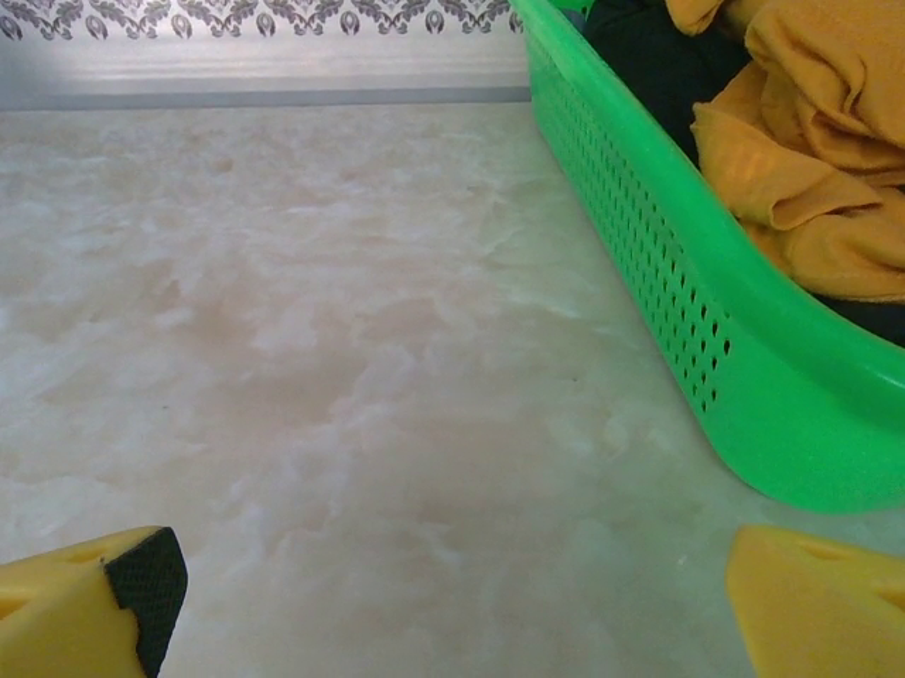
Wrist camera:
Robot, how far forward along the gripper's pointing direction is the orange cloth at pixel <820, 140> from your fingertips? A rough figure will do. 13 cm
sideways offset the orange cloth at pixel <820, 140> vs gripper
A rough figure will do. 13 cm to the right
Estimate the vertical offset, in the end effector's frame, from the end-effector axis to the orange cloth at pixel <820, 140>. A rough figure will do. 5 cm up
